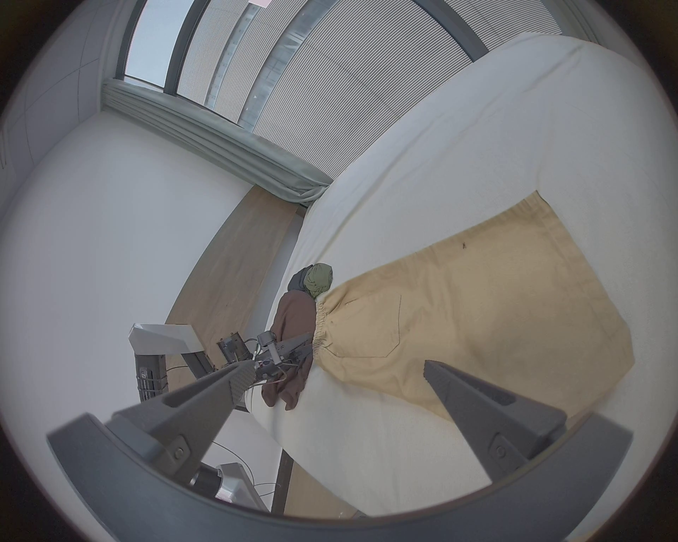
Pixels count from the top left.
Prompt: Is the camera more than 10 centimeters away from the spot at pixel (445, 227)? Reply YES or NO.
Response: YES

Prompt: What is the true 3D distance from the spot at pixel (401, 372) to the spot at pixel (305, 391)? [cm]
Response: About 30.0 centimeters

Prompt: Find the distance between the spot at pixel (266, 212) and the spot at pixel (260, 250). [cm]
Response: About 32.0 centimeters

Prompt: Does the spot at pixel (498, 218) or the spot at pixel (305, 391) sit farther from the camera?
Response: The spot at pixel (305, 391)

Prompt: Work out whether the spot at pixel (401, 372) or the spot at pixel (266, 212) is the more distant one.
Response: The spot at pixel (266, 212)

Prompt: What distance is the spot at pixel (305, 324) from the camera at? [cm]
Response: About 51.7 centimeters

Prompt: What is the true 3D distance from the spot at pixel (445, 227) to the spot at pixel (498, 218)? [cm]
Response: About 9.9 centimeters

